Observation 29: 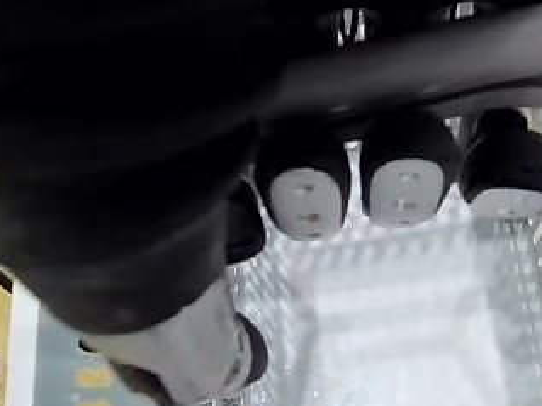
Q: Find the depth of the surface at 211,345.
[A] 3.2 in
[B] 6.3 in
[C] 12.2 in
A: A
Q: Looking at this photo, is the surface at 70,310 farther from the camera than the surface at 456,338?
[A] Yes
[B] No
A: B
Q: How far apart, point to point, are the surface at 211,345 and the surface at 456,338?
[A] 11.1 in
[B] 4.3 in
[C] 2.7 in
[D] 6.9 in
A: A
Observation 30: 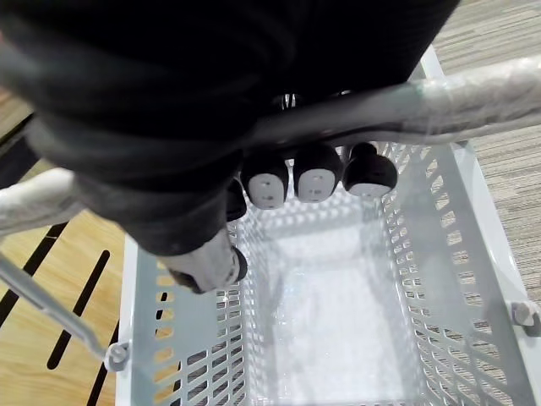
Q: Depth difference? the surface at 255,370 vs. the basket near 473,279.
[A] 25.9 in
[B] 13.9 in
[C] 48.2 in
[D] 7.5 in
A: D
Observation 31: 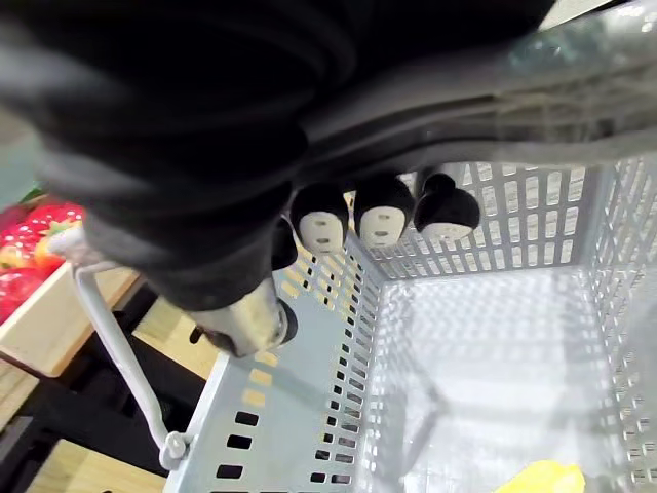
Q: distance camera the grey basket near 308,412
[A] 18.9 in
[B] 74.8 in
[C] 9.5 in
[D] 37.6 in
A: C
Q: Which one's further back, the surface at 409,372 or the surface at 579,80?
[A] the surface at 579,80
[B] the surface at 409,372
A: B
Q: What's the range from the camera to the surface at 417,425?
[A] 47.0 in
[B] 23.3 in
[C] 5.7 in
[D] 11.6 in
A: D
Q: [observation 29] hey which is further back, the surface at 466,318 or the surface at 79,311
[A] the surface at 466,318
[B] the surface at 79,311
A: A
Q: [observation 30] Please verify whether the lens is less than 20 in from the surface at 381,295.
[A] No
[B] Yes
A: B
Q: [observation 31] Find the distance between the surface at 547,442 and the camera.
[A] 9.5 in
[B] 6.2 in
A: A
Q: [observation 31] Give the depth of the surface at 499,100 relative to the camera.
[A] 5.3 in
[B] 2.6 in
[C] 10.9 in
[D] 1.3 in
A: B
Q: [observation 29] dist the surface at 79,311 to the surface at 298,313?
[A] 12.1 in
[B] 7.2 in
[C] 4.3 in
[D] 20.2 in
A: A
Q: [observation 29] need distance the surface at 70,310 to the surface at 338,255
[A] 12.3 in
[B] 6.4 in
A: A
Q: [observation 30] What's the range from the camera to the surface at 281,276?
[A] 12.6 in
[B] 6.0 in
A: A
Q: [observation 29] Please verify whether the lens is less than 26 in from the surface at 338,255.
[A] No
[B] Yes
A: B
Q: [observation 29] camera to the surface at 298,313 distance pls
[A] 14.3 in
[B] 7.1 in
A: A
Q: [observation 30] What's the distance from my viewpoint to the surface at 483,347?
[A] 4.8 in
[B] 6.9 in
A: A
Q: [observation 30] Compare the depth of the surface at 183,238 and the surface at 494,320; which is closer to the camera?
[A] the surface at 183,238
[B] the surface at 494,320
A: A
